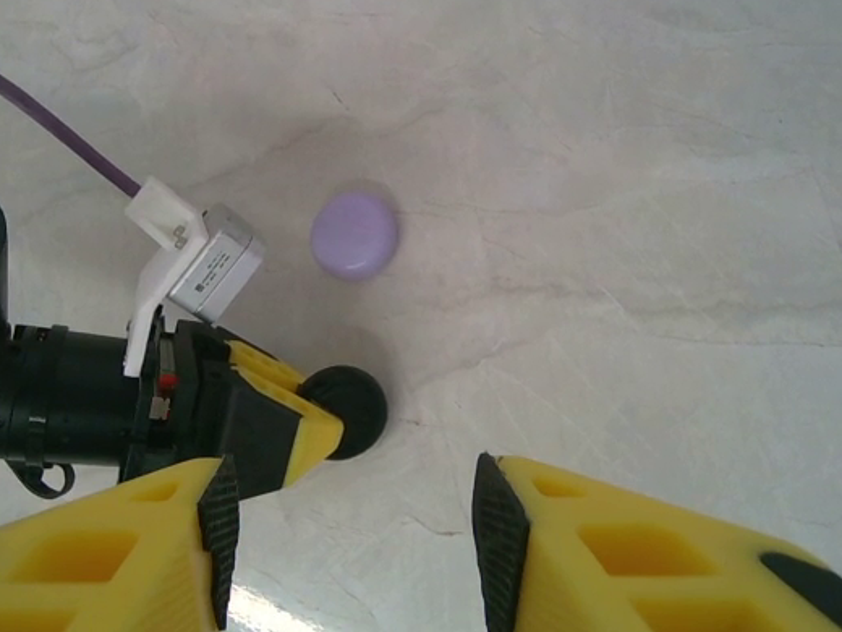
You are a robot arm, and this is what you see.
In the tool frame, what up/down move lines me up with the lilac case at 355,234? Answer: down by 73 mm
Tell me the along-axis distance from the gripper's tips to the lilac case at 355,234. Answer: 248 mm
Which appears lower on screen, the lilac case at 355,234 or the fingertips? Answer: the fingertips
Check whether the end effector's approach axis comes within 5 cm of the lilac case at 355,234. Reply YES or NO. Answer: NO
